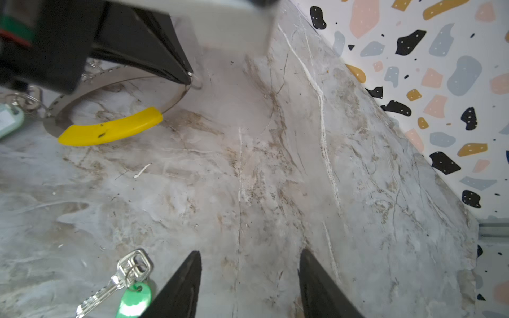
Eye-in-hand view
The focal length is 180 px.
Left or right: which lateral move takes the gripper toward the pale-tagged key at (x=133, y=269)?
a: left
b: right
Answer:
a: left
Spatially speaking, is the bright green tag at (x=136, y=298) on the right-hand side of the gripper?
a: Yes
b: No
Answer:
b: No
